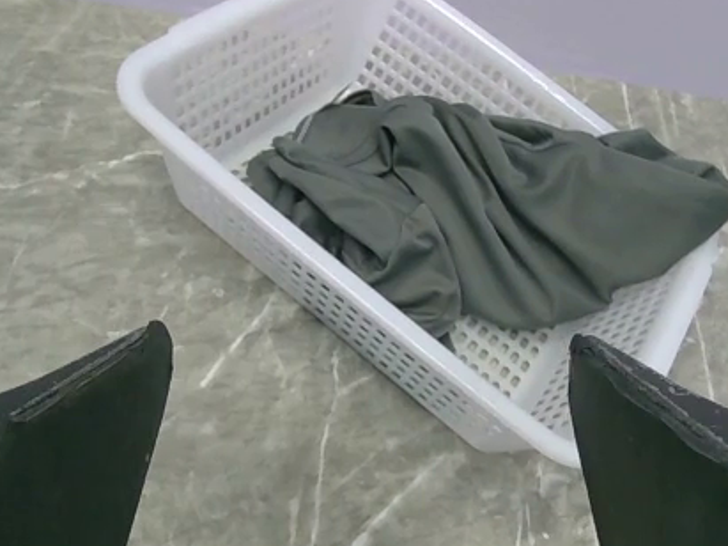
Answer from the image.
L/R offset to the cloth seen at (512,224) from the tips? Use m. Roughly is fine.
0.08 m right.
Along the approach axis only, how far from the fingertips to the cloth seen at (512,224)? Use m. Roughly is fine.
0.25 m.
